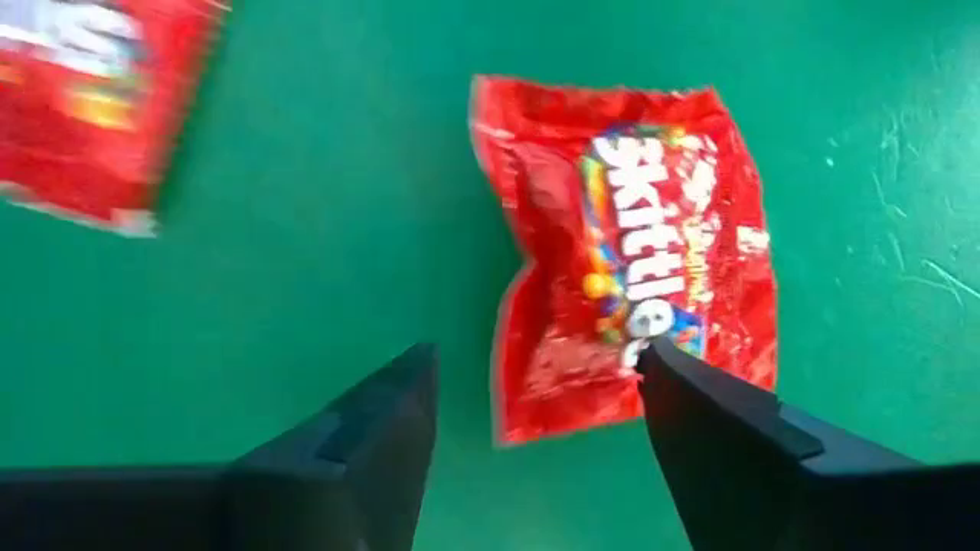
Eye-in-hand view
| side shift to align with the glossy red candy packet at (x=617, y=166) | Right by 1.7 centimetres. |
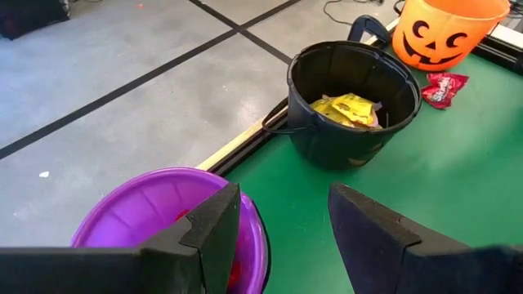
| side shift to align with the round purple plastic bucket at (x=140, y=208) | Left by 13.9 centimetres. |
